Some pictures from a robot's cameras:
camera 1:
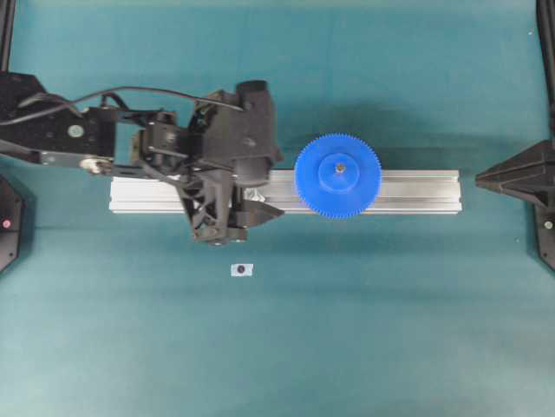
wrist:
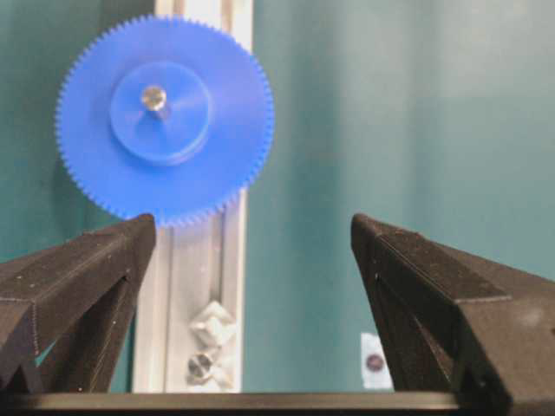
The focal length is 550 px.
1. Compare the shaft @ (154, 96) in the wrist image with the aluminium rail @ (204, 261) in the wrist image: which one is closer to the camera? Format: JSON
{"value": "shaft"}
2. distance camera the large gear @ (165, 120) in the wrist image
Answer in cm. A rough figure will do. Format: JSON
{"value_cm": 30}
